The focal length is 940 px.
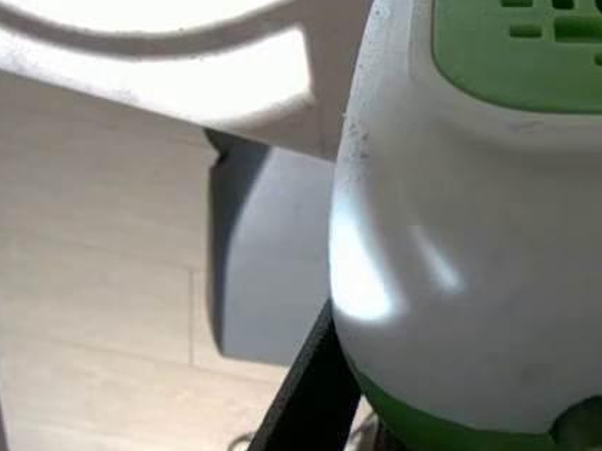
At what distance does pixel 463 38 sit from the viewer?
7.9cm

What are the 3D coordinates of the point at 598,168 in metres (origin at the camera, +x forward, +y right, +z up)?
(0.066, 0.022, 0.004)

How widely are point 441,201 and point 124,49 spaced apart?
13.9 centimetres

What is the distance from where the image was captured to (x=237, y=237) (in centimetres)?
94.5

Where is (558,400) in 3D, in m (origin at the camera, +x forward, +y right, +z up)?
(0.071, 0.020, -0.014)

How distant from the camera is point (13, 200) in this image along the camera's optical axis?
132.7 centimetres

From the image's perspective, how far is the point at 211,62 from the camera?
0.195 metres

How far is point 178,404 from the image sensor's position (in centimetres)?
153.9

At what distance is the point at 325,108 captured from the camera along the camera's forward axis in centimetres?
19.7

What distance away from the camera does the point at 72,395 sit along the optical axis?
62.16 inches

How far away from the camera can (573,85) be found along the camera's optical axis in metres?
0.072

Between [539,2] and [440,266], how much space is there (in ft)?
0.088

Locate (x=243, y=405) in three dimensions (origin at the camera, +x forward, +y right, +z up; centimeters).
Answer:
(150.4, -7.9, -27.9)

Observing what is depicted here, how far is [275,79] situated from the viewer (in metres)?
0.195
